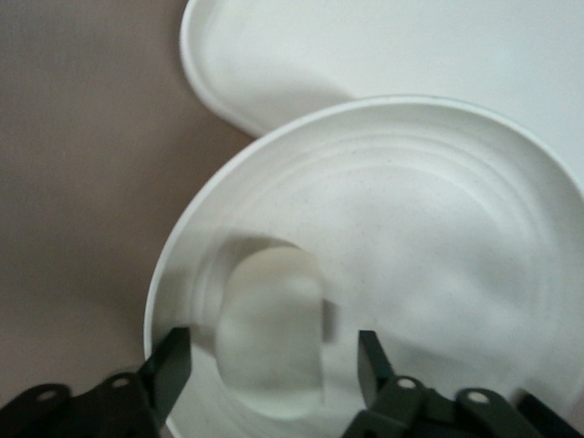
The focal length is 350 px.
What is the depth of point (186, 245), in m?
0.14
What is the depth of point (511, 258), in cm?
17.1
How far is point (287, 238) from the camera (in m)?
0.17
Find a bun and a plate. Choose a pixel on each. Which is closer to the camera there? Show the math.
Bun: at (275, 334), depth ≈ 13.8 cm
Plate: at (438, 236), depth ≈ 17.3 cm
Depths: 13.8 < 17.3
Answer: bun
